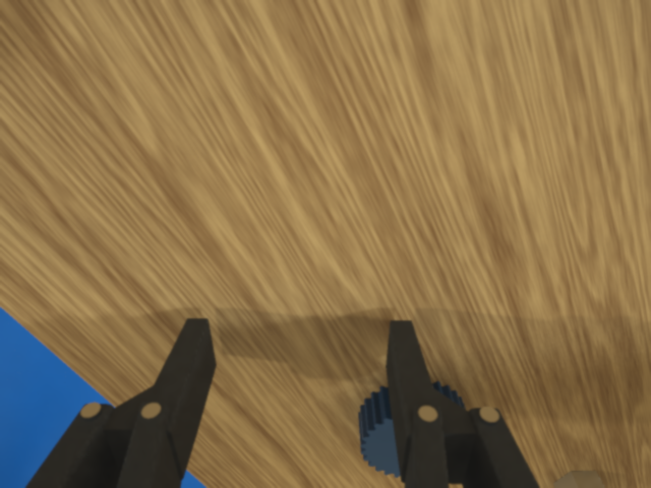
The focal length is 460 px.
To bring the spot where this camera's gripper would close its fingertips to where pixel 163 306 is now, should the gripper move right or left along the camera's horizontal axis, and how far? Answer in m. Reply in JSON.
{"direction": "left", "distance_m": 0.045}

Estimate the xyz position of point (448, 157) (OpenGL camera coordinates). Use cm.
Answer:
(3.3, 2.4, -12.5)

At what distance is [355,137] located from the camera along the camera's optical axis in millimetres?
122

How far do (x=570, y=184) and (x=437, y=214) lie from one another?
0.04m

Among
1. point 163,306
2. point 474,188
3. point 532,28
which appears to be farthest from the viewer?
point 163,306

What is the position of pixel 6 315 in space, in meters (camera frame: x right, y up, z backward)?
(-0.835, -0.188, -1.212)

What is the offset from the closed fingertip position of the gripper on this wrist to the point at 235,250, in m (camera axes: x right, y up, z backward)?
(-0.019, 0.031, 0.012)

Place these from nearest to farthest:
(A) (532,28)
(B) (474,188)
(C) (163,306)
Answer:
(A) (532,28)
(B) (474,188)
(C) (163,306)

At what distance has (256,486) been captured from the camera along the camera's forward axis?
213 mm

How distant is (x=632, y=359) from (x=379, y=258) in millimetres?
104

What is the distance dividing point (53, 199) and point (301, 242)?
7.2 centimetres

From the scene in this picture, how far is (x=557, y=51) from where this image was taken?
0.11 meters

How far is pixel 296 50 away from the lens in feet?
0.36

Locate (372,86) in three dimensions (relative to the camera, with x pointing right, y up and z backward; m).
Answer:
(0.012, 0.039, -0.115)

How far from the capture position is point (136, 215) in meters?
0.14

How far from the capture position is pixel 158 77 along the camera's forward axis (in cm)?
11.4

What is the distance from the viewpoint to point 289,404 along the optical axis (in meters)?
0.18

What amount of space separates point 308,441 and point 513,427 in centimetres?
8.4

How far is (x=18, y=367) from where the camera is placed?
131.9 cm

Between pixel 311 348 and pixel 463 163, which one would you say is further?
pixel 311 348

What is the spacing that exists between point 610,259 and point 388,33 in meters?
0.10

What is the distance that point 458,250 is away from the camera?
0.465ft

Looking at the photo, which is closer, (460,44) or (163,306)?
(460,44)

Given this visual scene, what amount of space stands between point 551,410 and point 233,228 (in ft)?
0.47

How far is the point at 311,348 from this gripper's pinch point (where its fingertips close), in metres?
0.01

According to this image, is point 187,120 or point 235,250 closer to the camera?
point 187,120
